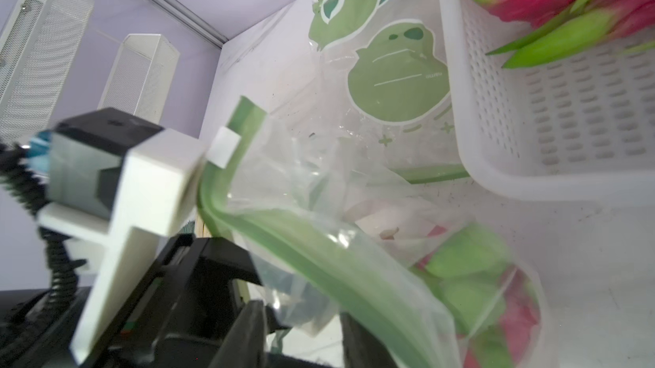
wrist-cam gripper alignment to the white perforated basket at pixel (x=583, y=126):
Right 9.5 inches, then up 0.4 inches.
